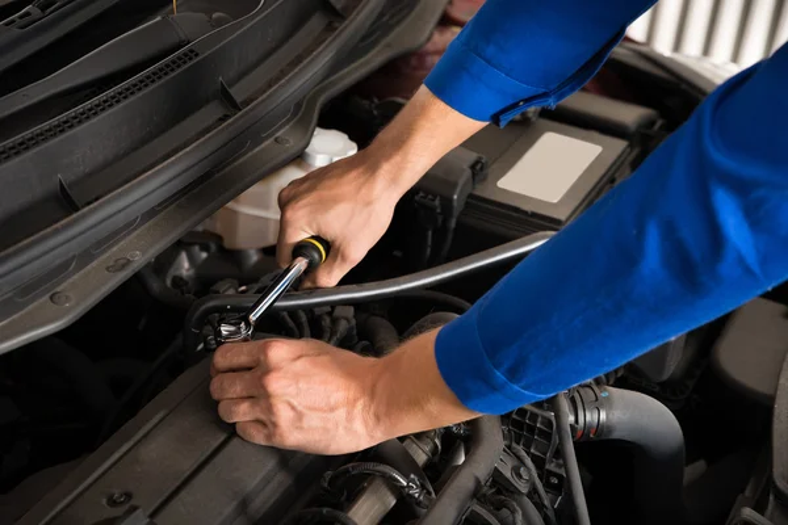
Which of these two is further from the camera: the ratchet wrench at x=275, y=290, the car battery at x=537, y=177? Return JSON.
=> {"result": "car battery"}
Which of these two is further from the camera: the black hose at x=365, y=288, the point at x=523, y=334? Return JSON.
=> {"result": "black hose at x=365, y=288"}
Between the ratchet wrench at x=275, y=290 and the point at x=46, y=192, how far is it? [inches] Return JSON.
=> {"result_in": 8}
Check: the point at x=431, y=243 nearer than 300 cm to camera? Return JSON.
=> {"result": true}
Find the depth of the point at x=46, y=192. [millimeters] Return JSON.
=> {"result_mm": 1098}
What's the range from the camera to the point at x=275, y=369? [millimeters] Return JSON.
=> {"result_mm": 1080}
